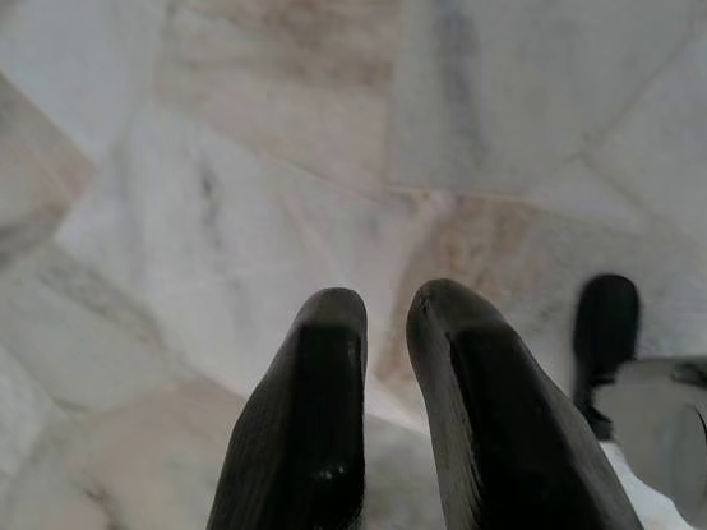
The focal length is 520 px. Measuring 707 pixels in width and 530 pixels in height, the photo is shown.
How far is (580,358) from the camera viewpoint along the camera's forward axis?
24.64 inches

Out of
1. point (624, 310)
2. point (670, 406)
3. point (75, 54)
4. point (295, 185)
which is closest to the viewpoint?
point (670, 406)

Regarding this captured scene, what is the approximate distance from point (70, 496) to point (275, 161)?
25.44 inches

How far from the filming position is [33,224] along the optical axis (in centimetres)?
82.9

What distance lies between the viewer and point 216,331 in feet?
2.405

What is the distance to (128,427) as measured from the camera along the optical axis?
2.652 ft

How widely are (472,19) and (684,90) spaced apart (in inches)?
10.23

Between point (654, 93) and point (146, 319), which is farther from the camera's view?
point (146, 319)

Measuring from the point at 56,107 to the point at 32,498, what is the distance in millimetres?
642

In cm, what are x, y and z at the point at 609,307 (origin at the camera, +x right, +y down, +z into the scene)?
(30.0, 5.0, 60.8)

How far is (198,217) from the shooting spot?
72.8cm

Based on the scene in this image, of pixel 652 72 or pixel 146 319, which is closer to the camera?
pixel 652 72

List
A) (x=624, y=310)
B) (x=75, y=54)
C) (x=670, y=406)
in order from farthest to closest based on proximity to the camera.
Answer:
(x=75, y=54) > (x=624, y=310) > (x=670, y=406)

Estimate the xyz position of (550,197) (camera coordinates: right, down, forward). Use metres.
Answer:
(0.240, -0.082, 0.631)

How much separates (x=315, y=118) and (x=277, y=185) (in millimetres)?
103

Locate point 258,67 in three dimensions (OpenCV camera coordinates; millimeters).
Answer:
(-128, -267, 700)

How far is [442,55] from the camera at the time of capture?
0.649 metres

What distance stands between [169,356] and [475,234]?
1.551 ft

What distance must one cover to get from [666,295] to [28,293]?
3.032ft

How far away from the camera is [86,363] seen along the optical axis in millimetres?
814

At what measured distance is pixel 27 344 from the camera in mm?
839

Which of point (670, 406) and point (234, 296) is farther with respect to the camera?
point (234, 296)

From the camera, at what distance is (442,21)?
647 mm
